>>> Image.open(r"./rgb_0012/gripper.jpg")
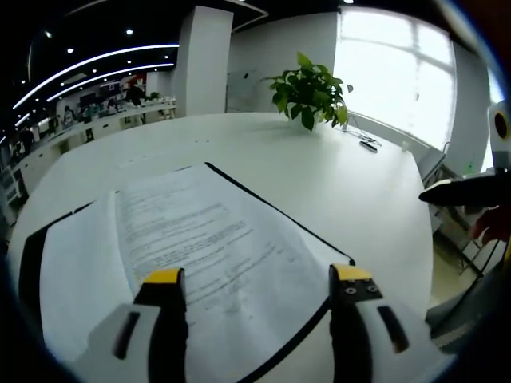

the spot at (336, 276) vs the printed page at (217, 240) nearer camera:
The spot at (336, 276)
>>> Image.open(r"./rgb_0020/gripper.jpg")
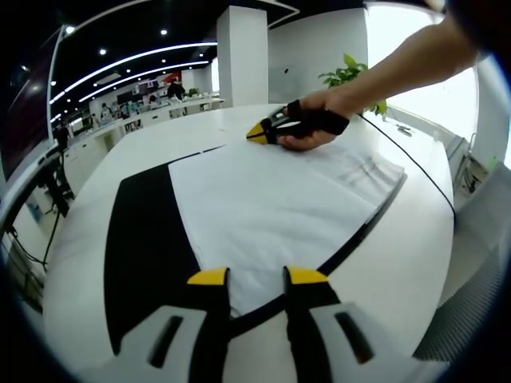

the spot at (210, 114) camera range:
79.0cm
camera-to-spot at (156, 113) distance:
176.9cm
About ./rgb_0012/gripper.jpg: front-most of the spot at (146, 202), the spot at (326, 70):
The spot at (146, 202)
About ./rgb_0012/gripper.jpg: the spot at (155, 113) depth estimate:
357.5cm
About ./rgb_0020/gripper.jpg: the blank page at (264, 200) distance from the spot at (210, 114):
76.6cm
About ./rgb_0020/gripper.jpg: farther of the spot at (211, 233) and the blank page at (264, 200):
The blank page at (264, 200)
